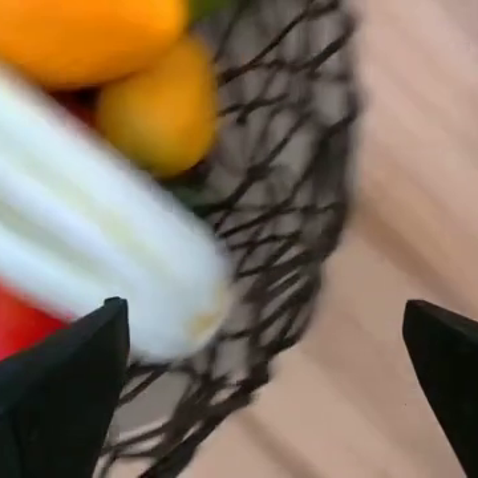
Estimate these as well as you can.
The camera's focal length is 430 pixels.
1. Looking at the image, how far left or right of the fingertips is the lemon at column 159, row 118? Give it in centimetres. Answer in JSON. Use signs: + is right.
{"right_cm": -4.1}
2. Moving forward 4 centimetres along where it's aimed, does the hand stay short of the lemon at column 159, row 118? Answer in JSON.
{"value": true}
